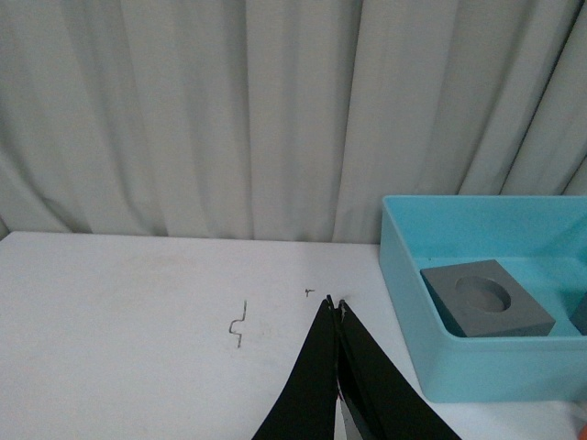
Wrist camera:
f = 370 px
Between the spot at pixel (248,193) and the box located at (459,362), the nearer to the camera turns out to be the box located at (459,362).
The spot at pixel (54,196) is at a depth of 54.6cm.
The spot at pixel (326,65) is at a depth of 40.9cm.
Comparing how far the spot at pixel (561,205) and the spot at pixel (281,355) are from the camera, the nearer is the spot at pixel (281,355).
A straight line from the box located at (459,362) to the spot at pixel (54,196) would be 57.7cm long.
